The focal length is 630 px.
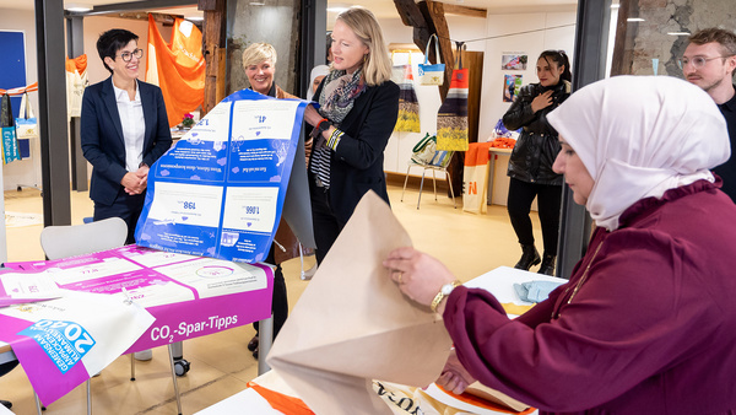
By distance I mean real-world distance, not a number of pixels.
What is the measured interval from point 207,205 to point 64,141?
1699mm

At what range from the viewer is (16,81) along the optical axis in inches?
173

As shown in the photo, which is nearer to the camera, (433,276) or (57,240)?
(433,276)

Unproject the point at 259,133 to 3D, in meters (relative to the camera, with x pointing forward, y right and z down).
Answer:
(2.21, -0.38, -0.26)

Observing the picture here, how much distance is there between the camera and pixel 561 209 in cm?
418

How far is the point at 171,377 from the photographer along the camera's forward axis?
9.80ft

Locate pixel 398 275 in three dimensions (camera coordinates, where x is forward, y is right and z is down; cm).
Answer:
(113, 5, 12)

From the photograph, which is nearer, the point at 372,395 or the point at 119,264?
the point at 372,395

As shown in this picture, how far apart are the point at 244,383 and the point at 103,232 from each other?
1047 millimetres

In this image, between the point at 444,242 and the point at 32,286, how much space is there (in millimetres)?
4741

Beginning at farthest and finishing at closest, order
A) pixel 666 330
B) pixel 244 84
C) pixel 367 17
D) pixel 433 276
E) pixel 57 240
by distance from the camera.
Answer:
pixel 244 84
pixel 367 17
pixel 57 240
pixel 433 276
pixel 666 330

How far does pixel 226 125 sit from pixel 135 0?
5.21 m

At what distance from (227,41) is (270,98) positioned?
2.55 meters

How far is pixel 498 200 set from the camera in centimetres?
856

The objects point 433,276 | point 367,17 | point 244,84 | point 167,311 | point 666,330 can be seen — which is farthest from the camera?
point 244,84

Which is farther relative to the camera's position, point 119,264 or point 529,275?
point 529,275

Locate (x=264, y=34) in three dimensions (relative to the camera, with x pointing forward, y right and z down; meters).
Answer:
(4.72, -0.77, -1.28)

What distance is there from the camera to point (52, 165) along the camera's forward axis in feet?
11.3

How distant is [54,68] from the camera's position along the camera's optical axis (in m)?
3.39

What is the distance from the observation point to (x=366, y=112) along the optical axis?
2.73m

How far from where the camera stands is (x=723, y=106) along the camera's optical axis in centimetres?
275

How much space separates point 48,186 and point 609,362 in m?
3.34

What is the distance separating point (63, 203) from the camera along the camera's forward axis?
352 centimetres
